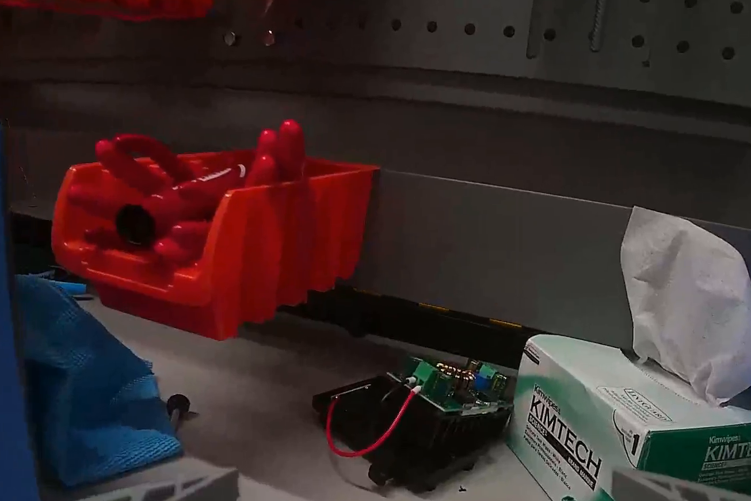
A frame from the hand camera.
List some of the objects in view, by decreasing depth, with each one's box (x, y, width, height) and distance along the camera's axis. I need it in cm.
- blue cloth: [16, 275, 167, 213], 31.4 cm
- red plastic bin: [53, 150, 324, 189], 26.5 cm

